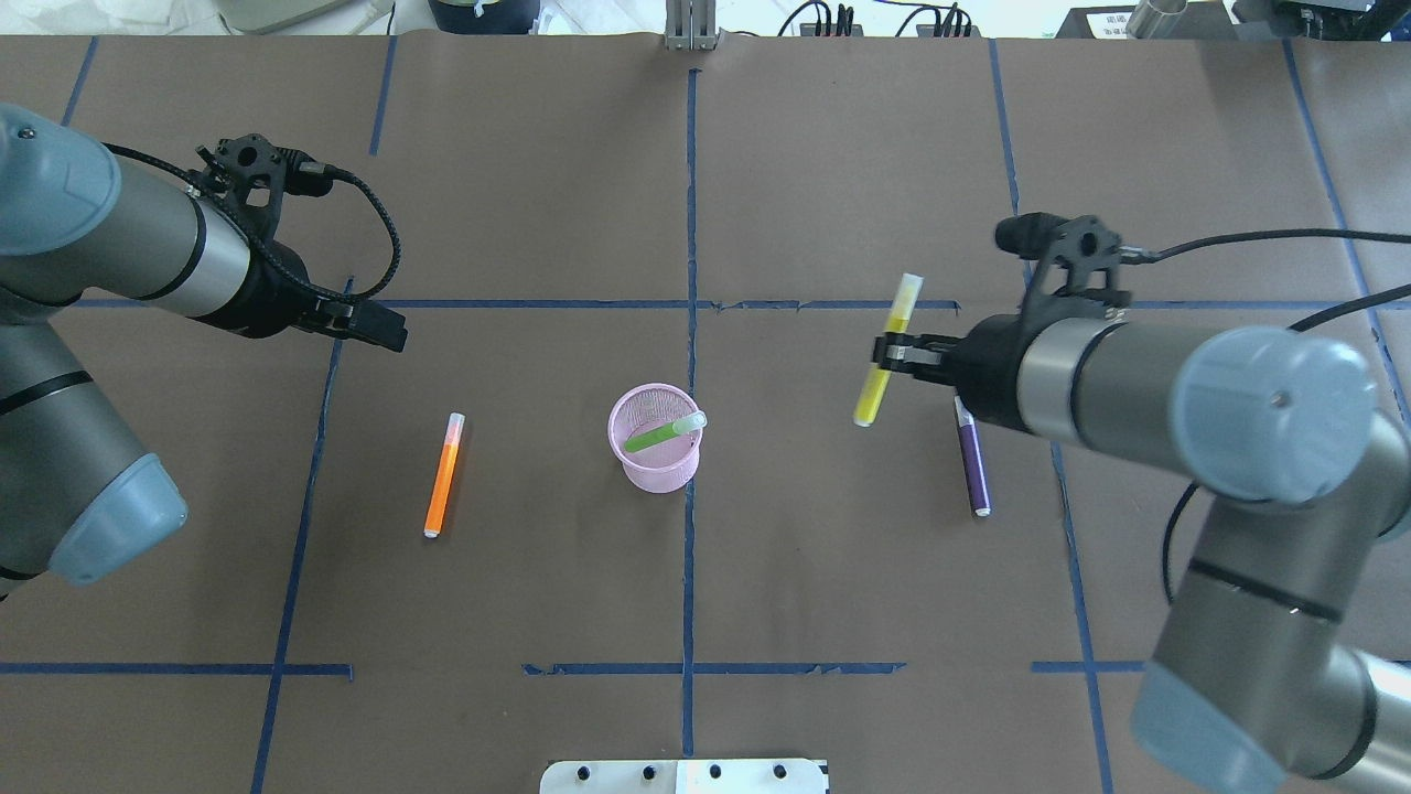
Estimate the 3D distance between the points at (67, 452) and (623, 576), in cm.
47.2
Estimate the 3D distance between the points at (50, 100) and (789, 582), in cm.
110.3
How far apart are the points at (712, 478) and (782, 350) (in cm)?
17.1
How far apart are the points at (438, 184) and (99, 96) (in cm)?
46.9
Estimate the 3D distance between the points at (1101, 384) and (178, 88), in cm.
113.4
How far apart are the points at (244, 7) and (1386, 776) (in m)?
1.459
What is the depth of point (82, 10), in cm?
114.1
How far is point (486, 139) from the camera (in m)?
0.977
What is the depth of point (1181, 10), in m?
1.078
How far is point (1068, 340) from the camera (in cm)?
44.0
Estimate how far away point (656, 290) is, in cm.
90.1
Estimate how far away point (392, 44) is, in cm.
102.6
